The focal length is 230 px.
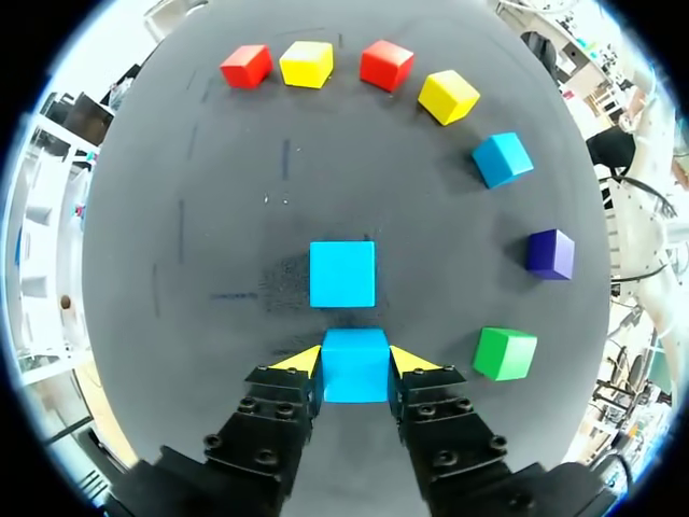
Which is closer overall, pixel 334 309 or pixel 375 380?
pixel 375 380

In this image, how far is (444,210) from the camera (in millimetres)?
137

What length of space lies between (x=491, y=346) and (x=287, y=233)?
0.148 metres

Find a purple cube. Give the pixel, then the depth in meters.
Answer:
(549, 255), 0.116 meters

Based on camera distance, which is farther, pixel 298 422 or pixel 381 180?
pixel 381 180

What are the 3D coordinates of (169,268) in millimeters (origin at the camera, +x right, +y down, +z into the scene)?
(-137, 4, 127)

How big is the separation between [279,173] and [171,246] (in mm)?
98

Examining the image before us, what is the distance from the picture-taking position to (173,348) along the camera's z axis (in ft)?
0.407

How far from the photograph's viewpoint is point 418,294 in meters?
0.134

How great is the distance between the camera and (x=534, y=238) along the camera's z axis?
135mm

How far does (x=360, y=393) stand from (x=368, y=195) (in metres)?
0.111

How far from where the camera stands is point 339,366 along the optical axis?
0.308 feet

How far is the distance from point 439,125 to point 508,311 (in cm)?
14.9

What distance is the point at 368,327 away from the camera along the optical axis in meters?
0.132

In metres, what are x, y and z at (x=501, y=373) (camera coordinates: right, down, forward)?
(0.090, 0.067, 0.106)

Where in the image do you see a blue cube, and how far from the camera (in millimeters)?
(355, 367), 94 millimeters

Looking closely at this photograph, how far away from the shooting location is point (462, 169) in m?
0.140

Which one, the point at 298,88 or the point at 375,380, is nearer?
the point at 375,380

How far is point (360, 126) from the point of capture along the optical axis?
137 millimetres
